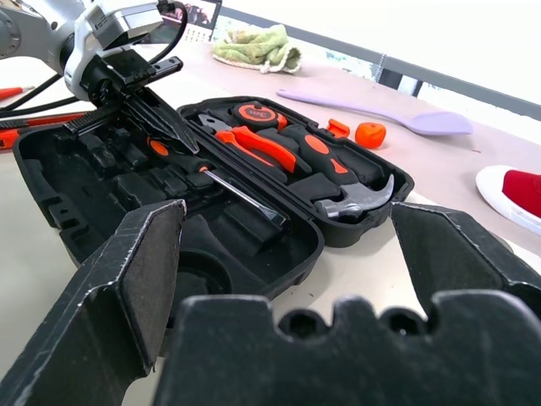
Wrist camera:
Prompt: Compared with the point at [301, 251], is the point at [161, 68] farther from the camera? True or false?
Response: true

Prompt: Find the depth of the point at [263, 176].
Response: 27.9 cm

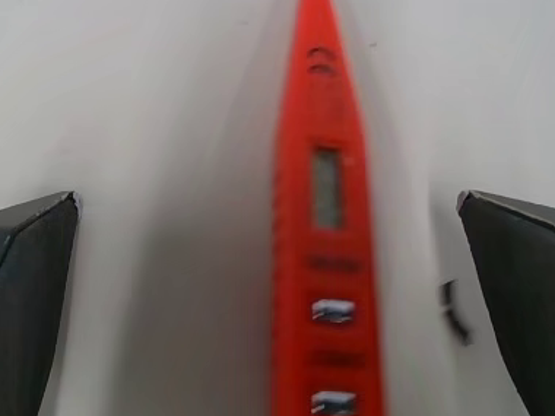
Prompt: Compared with the slim orange tester screwdriver at [324, 253], is the point at [139, 113] farther from the camera? True or false?
Response: true

Prompt: Find the depth of the point at [510, 205].
Response: 9.0 cm

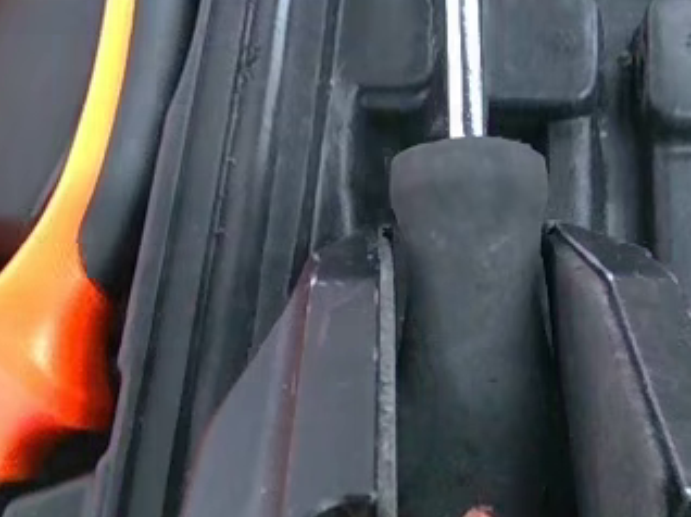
Prompt: Compared with the point at [261, 101], is the point at [659, 413] farther from the camera? True or false?
Response: false

Prompt: Find the depth of the point at [550, 22].
Response: 11.5 cm

